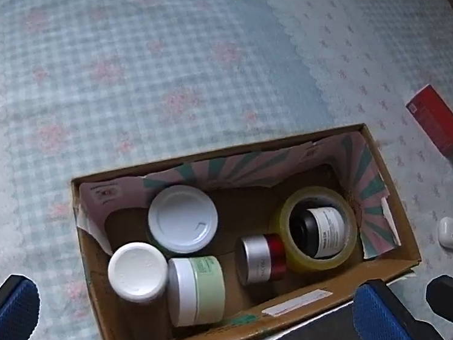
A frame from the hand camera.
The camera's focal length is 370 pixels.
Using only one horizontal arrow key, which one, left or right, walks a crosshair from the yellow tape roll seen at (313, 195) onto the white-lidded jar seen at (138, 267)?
Left.
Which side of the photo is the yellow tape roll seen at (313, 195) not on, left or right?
Left.
